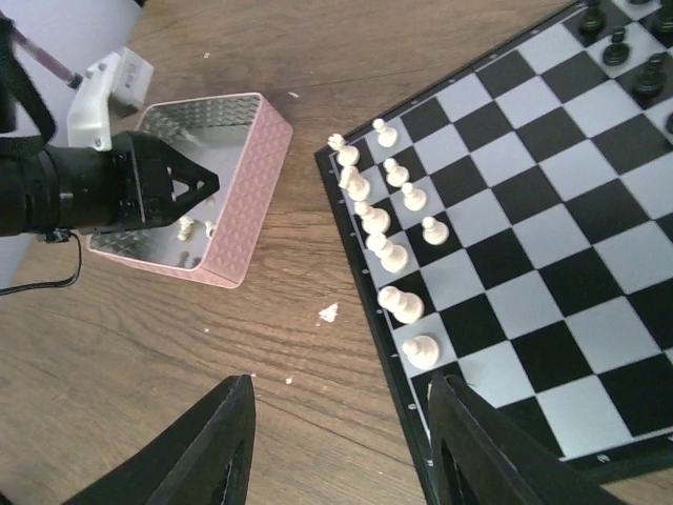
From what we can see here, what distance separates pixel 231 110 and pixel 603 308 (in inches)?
14.04

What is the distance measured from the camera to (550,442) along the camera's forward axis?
21.0cm

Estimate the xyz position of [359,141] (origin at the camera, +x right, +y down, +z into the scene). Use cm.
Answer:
(2.0, -9.1, 33.6)

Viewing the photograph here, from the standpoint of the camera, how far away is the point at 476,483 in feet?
0.218

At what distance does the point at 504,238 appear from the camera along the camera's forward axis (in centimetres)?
25.6

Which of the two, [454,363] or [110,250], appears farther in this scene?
[110,250]

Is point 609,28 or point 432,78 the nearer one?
point 609,28

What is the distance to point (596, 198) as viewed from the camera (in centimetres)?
23.9

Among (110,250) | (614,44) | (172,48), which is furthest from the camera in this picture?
(172,48)

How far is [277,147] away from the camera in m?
0.381

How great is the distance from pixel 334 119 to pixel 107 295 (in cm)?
30.8

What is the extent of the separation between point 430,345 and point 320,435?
105 mm

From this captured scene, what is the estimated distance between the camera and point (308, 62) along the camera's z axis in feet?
1.399

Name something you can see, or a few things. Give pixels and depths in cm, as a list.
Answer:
- small white crumb (328, 310): 31.5 cm

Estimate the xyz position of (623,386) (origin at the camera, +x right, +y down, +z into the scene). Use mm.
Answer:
(145, 68, 204)

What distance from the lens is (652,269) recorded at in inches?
8.46

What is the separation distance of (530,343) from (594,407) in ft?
0.139

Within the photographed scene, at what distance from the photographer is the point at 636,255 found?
0.723ft
